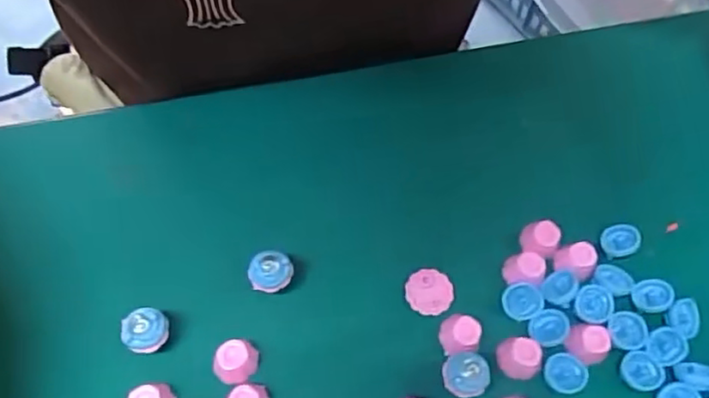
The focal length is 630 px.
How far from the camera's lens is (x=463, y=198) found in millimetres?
391

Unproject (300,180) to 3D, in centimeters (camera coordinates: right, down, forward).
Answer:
(-3.4, -1.2, 40.1)

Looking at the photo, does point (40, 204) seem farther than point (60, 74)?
No

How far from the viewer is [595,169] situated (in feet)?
1.256

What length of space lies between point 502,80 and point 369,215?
0.121m

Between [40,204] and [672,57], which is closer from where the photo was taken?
[40,204]

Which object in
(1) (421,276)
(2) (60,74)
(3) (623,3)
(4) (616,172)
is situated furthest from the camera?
(3) (623,3)

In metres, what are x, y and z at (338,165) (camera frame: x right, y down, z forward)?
(-0.010, -0.021, 0.404)

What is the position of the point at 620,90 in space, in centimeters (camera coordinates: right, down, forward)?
(16.3, -6.7, 38.8)

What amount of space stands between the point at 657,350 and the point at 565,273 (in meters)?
0.056

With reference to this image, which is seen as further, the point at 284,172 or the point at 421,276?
the point at 284,172

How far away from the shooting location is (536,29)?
4.272 feet

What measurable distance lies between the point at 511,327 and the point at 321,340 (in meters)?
0.097

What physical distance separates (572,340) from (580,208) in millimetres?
101

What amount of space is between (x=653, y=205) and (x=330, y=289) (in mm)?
194

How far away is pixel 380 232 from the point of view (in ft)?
1.265

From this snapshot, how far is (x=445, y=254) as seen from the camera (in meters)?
0.378

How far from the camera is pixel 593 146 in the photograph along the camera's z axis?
38.6 cm

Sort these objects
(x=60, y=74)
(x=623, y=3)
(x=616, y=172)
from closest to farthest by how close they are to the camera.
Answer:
(x=616, y=172) → (x=60, y=74) → (x=623, y=3)

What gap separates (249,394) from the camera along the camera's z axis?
0.282 meters

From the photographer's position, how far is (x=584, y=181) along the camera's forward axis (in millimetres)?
382

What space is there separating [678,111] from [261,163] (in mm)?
255

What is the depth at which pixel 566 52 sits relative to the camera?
400mm
